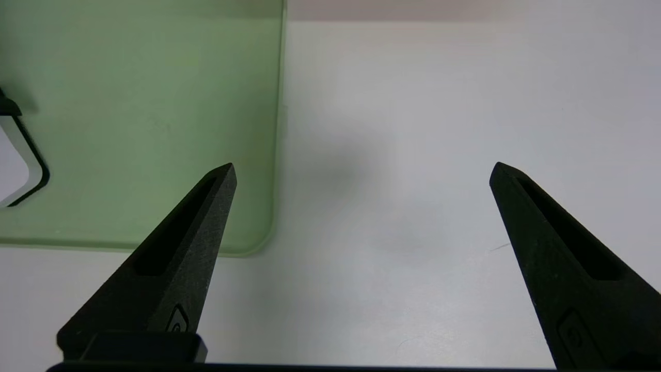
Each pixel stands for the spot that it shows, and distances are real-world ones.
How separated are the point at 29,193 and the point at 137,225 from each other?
11.4 cm

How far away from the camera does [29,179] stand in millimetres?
295

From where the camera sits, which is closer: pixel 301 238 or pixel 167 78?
pixel 301 238

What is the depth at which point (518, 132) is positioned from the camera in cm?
29.9

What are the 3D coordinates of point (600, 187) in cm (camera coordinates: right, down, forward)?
(23.3, -0.1, 28.9)

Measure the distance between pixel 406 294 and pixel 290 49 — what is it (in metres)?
0.249

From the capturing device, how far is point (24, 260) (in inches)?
12.31

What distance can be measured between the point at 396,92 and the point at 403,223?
0.397 feet

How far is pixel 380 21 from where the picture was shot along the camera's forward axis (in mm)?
318

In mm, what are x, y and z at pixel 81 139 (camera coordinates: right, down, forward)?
(-244, -47, 321)

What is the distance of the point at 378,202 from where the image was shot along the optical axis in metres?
0.300

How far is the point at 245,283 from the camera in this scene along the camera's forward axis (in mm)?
299

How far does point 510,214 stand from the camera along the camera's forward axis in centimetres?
10.1

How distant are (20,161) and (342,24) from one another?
31.6 cm

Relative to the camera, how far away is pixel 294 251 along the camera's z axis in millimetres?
299

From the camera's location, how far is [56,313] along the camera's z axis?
1.003 ft

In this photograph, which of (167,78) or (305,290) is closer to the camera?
(305,290)

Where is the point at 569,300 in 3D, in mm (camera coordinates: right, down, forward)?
(52, 25, 72)

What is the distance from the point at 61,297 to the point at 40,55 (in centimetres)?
23.9

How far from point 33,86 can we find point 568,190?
0.515 metres
